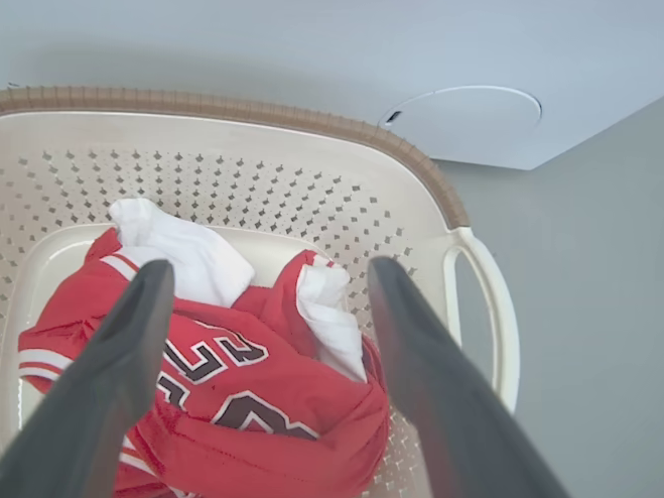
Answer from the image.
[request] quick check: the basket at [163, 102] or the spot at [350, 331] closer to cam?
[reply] The basket at [163, 102]
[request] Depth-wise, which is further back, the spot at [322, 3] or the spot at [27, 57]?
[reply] The spot at [27, 57]
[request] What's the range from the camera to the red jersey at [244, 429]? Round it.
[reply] 27cm
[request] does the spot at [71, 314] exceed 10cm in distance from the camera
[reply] Yep
